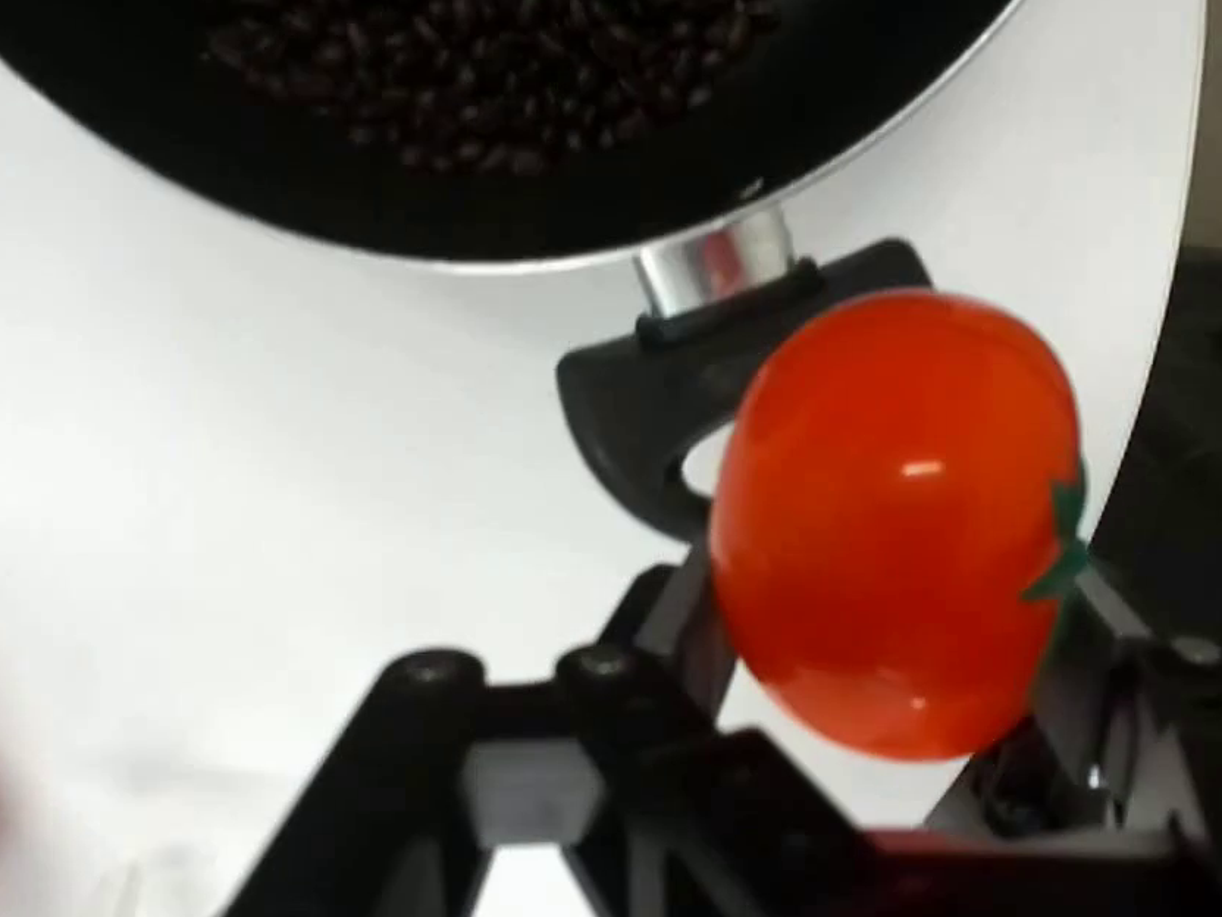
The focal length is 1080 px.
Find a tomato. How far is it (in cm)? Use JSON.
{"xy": [898, 529], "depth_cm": 13.4}
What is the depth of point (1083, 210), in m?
0.322
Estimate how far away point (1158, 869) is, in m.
0.095
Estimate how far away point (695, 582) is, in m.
0.146
